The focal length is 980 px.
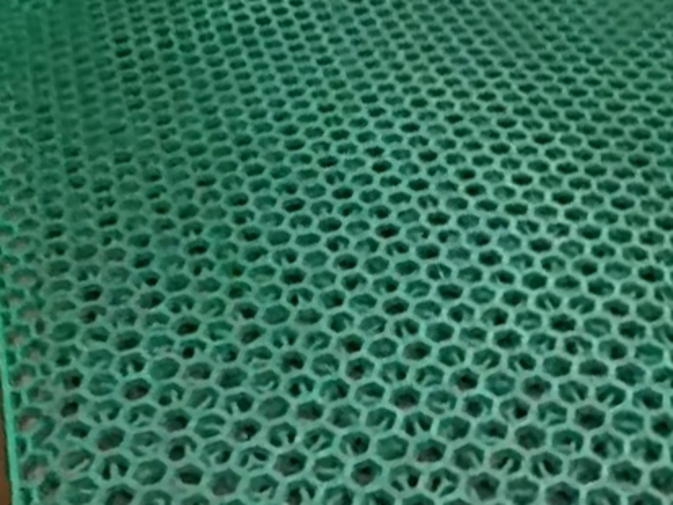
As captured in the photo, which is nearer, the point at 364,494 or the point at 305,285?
the point at 364,494

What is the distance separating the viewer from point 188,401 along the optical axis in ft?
1.078

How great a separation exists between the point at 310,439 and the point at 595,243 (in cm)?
13.7

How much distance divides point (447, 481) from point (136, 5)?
1.148ft

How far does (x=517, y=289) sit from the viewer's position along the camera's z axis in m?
0.353

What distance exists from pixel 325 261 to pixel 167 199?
8.0cm

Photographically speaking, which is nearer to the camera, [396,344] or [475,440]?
[475,440]

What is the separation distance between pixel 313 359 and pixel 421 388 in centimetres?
3.9

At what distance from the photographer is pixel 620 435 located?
0.982 feet

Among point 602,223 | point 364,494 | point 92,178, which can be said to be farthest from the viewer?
point 92,178

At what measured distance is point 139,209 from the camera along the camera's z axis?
40.8cm

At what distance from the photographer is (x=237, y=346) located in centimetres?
34.5

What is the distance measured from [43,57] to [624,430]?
14.00 inches

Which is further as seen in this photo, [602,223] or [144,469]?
[602,223]

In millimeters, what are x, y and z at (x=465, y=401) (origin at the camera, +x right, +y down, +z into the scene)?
(42, 49, 317)

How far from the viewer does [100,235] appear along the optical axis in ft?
1.305

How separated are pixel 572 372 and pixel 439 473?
59mm

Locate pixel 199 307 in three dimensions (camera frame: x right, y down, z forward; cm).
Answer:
(-4.9, 2.0, 36.1)

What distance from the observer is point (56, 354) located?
351 mm

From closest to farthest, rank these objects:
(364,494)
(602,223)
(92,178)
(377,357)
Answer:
(364,494) → (377,357) → (602,223) → (92,178)

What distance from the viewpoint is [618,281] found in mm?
353

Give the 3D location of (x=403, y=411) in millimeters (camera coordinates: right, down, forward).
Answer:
(22, 52, 317)

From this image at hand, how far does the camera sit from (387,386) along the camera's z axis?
32.5 centimetres
